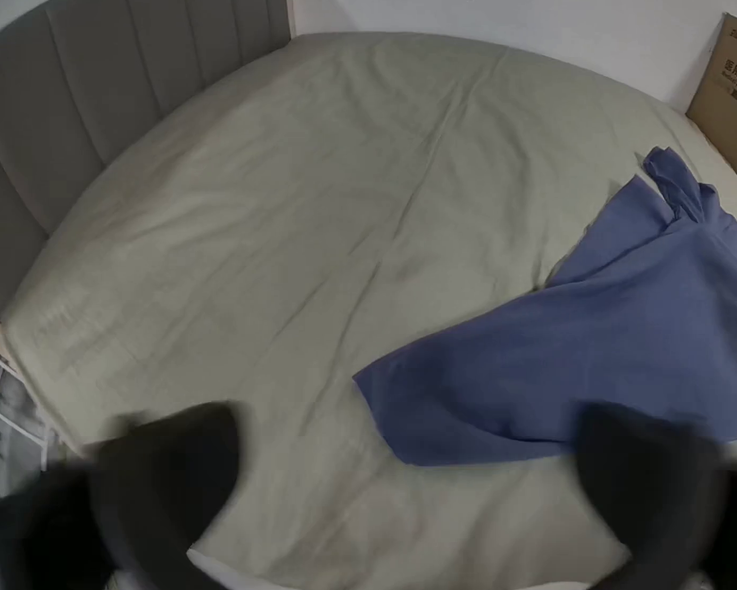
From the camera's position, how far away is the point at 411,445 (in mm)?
161

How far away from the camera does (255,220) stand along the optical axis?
267 mm

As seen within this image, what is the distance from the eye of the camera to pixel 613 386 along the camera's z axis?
15.4cm

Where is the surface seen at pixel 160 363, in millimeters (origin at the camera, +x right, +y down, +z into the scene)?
(-159, 55, 196)

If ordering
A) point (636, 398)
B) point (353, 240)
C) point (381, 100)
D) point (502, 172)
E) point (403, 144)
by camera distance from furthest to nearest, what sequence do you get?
point (381, 100), point (403, 144), point (502, 172), point (353, 240), point (636, 398)

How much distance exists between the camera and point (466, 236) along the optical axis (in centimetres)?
24.3

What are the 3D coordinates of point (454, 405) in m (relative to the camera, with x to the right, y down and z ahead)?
(0.050, 0.068, 0.170)

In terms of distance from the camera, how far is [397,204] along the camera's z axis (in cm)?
26.7

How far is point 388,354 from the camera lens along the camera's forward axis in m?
0.194

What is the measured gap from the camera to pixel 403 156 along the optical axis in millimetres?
308

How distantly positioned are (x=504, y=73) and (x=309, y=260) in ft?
2.023

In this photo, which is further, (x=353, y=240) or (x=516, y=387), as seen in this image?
(x=353, y=240)

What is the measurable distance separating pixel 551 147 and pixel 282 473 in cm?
45.0

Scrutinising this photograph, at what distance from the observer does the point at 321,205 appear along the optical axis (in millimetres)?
273

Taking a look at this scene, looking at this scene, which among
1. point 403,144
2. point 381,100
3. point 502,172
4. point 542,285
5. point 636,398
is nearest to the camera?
point 636,398

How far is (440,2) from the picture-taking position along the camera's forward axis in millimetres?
613

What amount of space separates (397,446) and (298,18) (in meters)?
1.221

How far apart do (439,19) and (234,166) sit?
2.848 feet

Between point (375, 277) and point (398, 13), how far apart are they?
3.232 feet

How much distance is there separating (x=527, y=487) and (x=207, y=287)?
10.60 inches

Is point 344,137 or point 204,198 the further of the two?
point 344,137

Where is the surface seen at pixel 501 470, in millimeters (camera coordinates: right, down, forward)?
(74, 106, 149)

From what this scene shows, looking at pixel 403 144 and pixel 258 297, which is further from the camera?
pixel 403 144
